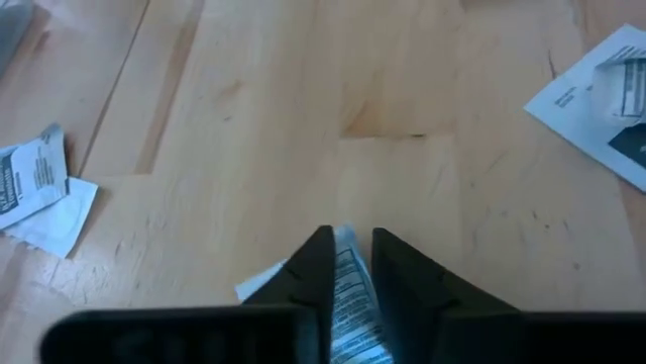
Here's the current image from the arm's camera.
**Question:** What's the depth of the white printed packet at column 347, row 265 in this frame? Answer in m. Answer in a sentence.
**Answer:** Relative to the camera, the white printed packet at column 347, row 265 sits at a depth of 0.099 m.

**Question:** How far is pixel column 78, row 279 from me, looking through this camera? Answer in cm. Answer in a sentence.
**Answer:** Looking through the camera, pixel column 78, row 279 is about 13.1 cm away.

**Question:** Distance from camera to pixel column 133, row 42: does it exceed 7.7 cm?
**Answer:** Yes.

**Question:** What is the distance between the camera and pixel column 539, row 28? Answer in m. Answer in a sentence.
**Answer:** The depth of pixel column 539, row 28 is 0.113 m.

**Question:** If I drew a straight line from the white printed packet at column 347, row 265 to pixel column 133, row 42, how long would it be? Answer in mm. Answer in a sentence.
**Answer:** A straight line from the white printed packet at column 347, row 265 to pixel column 133, row 42 would be 171 mm long.

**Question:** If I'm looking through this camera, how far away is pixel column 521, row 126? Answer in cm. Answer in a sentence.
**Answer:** From where the picture was taken, pixel column 521, row 126 is about 10.3 cm away.

